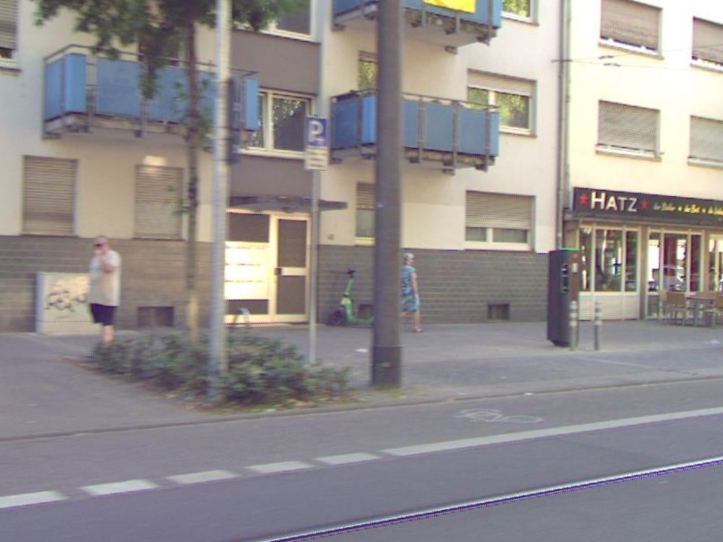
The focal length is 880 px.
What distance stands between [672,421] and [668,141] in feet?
63.6

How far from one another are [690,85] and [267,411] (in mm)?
22583

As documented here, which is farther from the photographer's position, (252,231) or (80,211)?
(252,231)

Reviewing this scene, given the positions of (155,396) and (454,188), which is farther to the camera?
(454,188)

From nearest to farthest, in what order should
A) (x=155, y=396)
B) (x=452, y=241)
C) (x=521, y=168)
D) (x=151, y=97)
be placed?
1. (x=155, y=396)
2. (x=151, y=97)
3. (x=452, y=241)
4. (x=521, y=168)

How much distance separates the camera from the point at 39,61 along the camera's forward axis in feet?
47.9

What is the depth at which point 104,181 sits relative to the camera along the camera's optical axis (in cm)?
1569

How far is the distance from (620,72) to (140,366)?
62.5 ft

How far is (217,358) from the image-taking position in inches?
381

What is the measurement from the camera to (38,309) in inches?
573

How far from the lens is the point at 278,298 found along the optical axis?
18.9 meters

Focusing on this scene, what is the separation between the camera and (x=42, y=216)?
15.0 metres

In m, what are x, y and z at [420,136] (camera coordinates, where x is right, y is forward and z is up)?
(1.15, 19.08, 2.71)

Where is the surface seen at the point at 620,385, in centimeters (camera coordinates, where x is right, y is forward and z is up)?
(327, 1233, -143)

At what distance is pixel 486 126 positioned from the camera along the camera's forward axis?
2035 cm

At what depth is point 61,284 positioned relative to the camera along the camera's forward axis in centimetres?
1481

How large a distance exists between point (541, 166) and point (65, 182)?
1293cm

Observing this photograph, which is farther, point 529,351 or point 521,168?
point 521,168

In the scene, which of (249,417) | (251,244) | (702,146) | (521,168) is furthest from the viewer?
(702,146)

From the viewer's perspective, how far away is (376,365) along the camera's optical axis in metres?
11.3

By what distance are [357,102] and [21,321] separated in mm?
7957

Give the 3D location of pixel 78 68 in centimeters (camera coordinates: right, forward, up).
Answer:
(-465, 1394, 324)

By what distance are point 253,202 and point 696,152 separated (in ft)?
51.9
